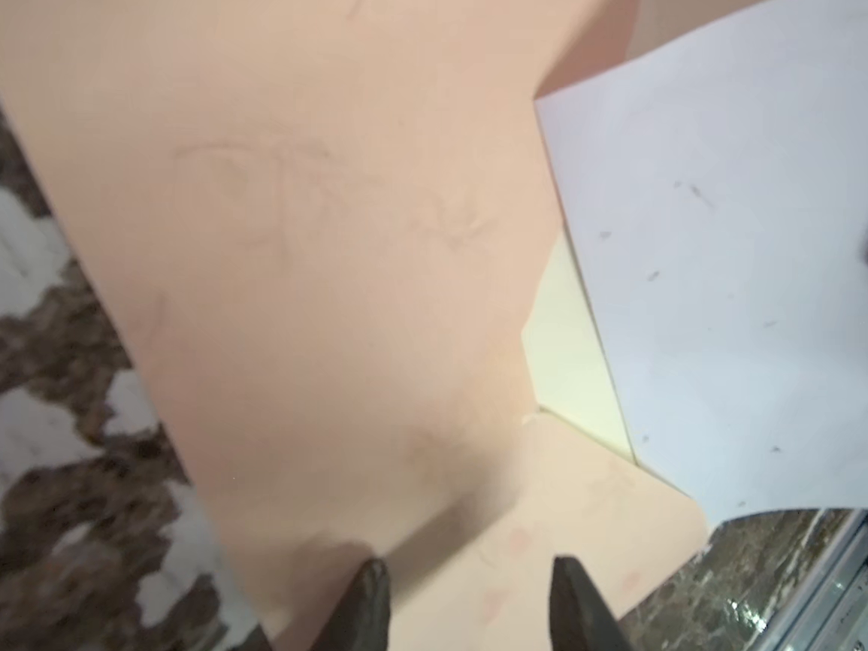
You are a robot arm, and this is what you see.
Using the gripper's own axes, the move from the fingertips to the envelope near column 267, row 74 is 27 millimetres to the left, 82 millimetres up and 15 millimetres forward.
